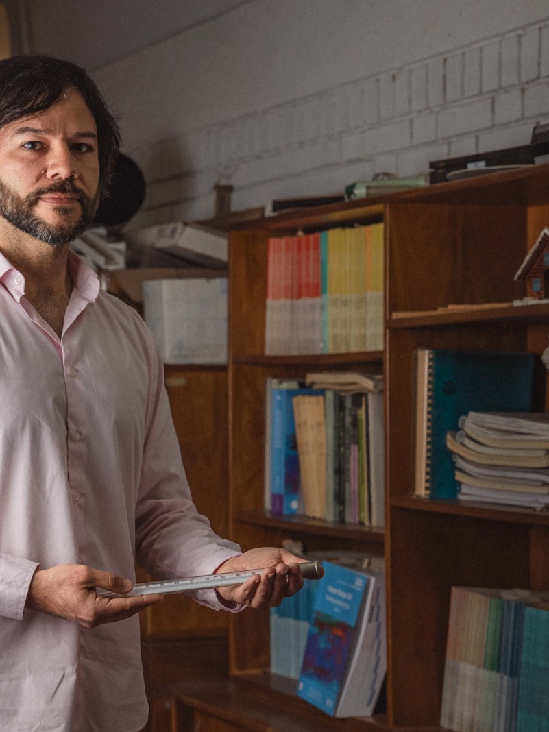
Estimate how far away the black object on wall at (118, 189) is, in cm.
419.9
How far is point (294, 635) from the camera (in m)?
3.346
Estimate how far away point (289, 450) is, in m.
3.352
